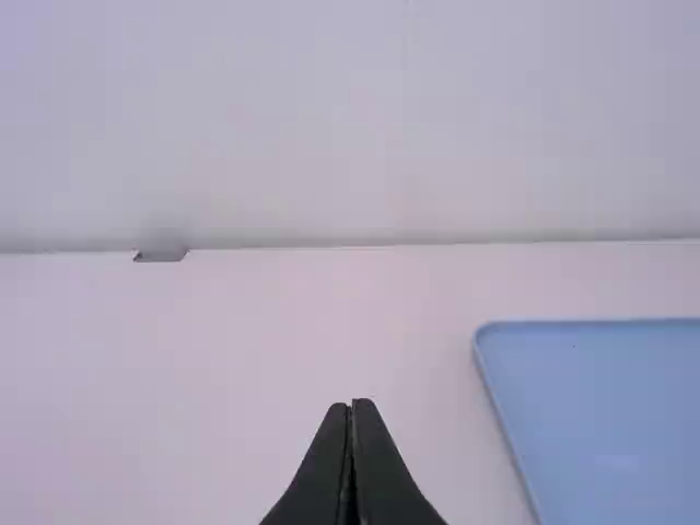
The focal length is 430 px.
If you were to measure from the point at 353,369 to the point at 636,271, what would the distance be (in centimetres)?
37.9

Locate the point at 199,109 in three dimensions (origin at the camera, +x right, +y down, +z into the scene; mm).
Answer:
(-184, -191, 517)

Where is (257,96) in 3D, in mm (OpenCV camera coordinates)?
(-112, -204, 510)

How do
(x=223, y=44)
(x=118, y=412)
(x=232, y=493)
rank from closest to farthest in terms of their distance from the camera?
1. (x=232, y=493)
2. (x=118, y=412)
3. (x=223, y=44)

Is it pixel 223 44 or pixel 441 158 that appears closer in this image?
pixel 223 44

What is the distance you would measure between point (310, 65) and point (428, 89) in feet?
0.463

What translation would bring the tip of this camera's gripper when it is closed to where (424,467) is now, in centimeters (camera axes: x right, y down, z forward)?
(5.1, 10.5, 20.4)

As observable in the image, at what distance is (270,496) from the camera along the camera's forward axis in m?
0.281

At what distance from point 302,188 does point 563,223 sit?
0.366 meters

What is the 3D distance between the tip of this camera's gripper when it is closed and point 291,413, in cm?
26.2

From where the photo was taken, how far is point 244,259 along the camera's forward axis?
0.553 metres

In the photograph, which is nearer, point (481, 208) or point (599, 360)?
point (599, 360)

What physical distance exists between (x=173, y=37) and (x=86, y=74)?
0.115 metres

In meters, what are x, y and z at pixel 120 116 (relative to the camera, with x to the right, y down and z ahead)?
(-0.281, -0.185, 0.519)

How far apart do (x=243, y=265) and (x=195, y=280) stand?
0.061 meters

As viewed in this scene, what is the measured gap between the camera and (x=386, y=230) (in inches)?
23.61

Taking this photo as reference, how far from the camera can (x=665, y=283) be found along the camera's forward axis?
49.4 cm

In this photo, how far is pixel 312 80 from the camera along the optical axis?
50.1 centimetres

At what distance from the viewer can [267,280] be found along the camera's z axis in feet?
1.665

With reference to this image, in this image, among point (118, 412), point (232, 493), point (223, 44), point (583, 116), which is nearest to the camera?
point (232, 493)

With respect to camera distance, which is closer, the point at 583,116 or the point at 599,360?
the point at 599,360

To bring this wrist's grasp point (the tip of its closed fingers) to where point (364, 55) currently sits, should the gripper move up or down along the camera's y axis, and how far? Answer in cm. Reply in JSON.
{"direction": "up", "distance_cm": 27.7}

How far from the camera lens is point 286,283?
503mm

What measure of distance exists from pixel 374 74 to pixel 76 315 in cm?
42.4

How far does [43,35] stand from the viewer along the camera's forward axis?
1.558ft

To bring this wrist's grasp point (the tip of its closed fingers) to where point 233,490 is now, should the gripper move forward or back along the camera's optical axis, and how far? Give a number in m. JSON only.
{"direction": "forward", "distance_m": 0.190}

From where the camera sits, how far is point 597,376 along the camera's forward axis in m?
0.366
